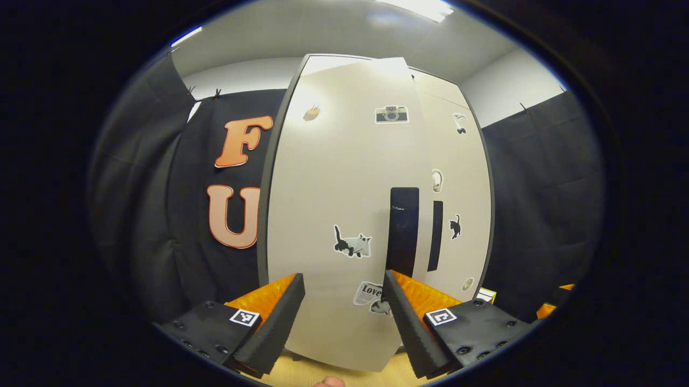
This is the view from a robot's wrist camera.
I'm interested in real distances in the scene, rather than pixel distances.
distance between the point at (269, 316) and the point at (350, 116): 34 centimeters
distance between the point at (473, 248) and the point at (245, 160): 93 centimeters
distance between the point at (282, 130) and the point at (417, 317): 36 centimeters
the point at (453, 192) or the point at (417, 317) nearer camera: The point at (417, 317)
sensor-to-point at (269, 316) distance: 7 centimeters
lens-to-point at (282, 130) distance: 29 centimeters
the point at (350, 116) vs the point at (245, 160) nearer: The point at (350, 116)
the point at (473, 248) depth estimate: 30 centimeters
